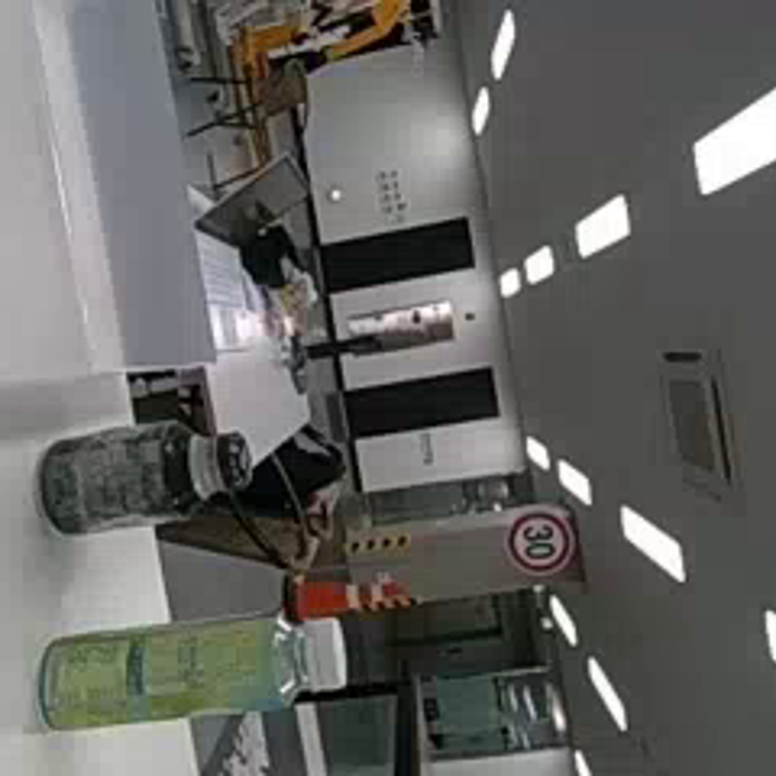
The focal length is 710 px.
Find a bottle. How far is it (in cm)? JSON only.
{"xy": [221, 667], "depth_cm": 41.5}
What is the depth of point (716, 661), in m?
4.518
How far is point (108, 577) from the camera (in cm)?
54.1
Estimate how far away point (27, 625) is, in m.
0.430
